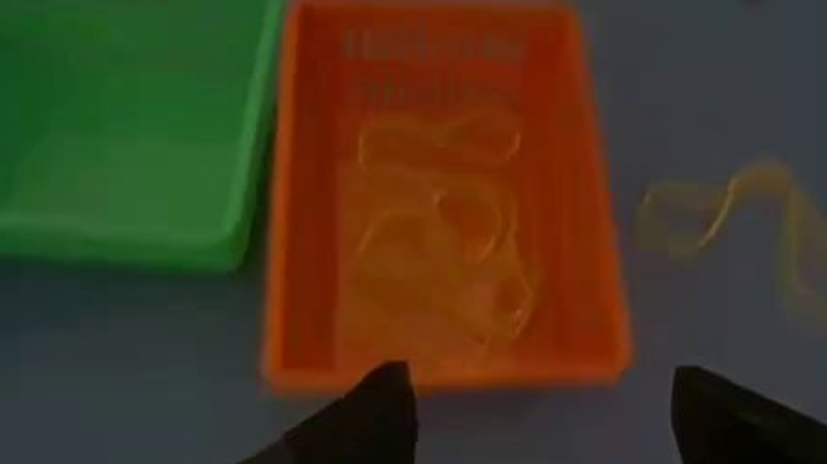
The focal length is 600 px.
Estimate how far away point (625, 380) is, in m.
0.25
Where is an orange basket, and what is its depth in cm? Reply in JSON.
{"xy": [444, 258], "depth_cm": 25.4}
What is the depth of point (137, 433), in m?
0.22
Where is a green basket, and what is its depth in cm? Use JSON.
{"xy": [89, 65], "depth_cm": 25.5}
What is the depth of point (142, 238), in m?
0.19
